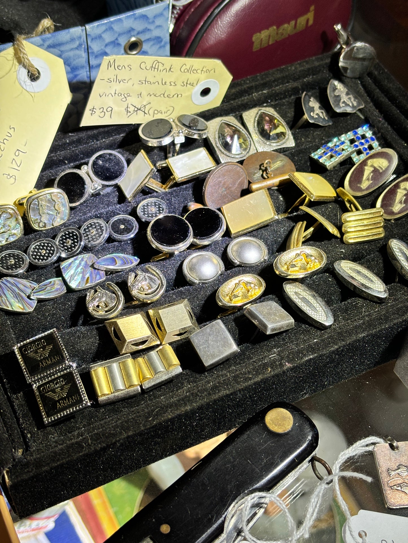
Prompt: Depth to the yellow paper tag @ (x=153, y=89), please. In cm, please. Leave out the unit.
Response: 32.0

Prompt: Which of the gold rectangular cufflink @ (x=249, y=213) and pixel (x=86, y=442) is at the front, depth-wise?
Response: pixel (x=86, y=442)

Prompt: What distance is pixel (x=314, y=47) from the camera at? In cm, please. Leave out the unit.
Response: 36.5

